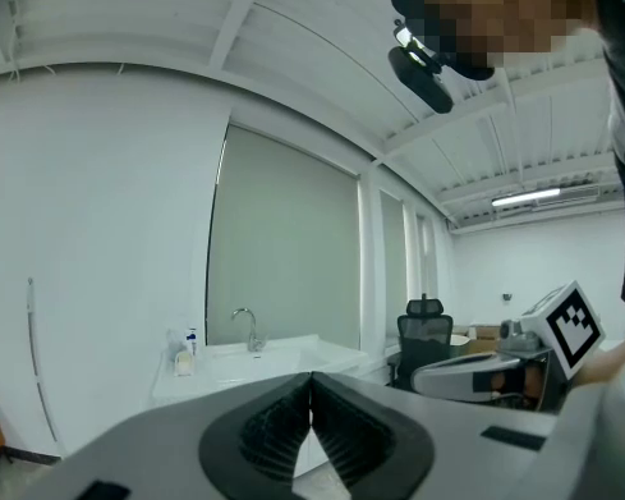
If you measured straight from the surface at (377, 197) to the surface at (335, 171) with a ruler, what would you get? Answer in meters. Reply in plain English.
Between the surface at (377, 197) and the surface at (335, 171), the distance is 0.59 m.
is the surface at (143, 325) behind the surface at (479, 288) depth-wise
no
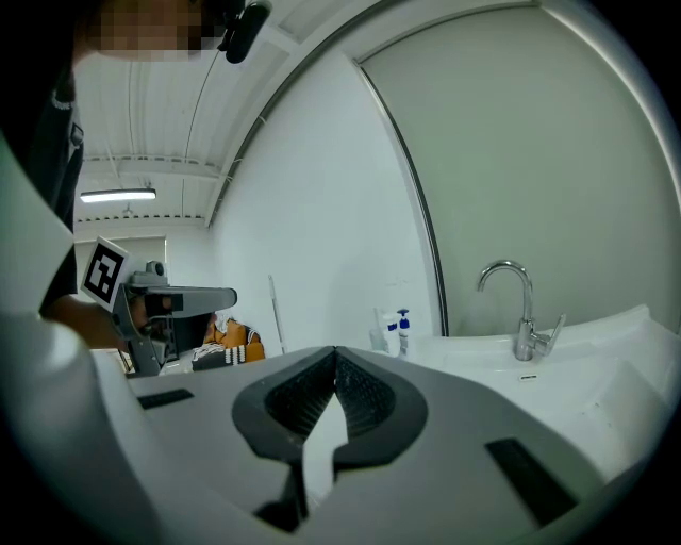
If you measured straight from the surface at (201, 279) to the surface at (250, 334) with a ruler, what would you get? Answer in meters. Reply in plain English.
Between the surface at (201, 279) and the surface at (250, 334), the distance is 2.54 m.
is the surface at (438, 247) behind the surface at (249, 259) depth-wise
no
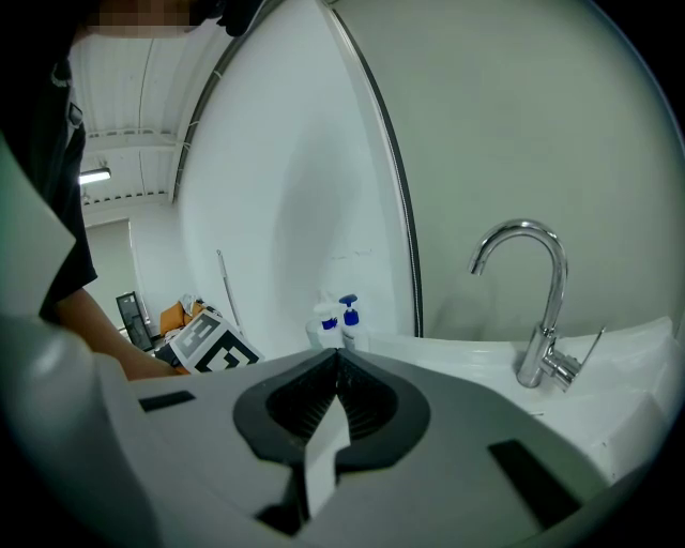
If you measured straight from the surface at (310, 185) to the surface at (231, 215) with a ruler, what would you get? Answer in meters. Reply in plain English.
Between the surface at (310, 185) and the surface at (231, 215), the distance is 0.56 m.
is the surface at (408, 303) behind the surface at (231, 215) depth-wise
no
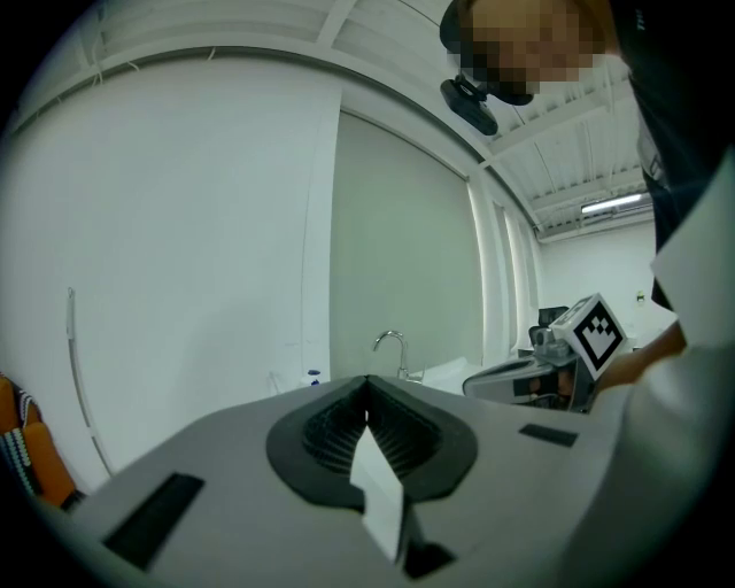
If you measured straight from the surface at (343, 211) to the surface at (265, 364) with a ruler, what would you get? Answer in meters. Reply in plain English.
Between the surface at (343, 211) and the surface at (265, 364), the distance is 0.77 m.
is the surface at (279, 161) behind the surface at (343, 211) depth-wise
no
